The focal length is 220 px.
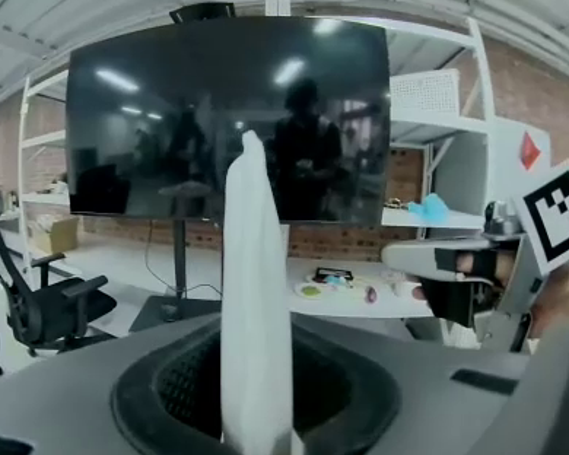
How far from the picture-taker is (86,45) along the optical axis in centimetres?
47.4

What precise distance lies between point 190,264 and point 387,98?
1347 millimetres

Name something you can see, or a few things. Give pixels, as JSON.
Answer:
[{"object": "cushion", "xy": [254, 311]}]

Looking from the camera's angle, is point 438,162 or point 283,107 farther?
point 438,162

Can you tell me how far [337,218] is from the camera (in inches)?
29.10

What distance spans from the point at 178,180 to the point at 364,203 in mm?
625

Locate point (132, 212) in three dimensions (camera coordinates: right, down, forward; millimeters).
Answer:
(-546, -49, 677)

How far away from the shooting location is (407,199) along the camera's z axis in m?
1.495

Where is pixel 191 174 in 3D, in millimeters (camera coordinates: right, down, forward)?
(-300, -174, 662)

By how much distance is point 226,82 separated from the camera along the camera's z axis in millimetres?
591

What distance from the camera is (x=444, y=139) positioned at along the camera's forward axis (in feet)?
3.821

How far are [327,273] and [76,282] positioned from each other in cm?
157.3

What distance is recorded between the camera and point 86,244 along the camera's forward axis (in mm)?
1352

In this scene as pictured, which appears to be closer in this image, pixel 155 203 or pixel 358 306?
pixel 155 203

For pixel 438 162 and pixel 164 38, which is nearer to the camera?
pixel 164 38

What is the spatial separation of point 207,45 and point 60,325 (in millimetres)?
1368

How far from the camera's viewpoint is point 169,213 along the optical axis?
691 mm

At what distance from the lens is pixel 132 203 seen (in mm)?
669
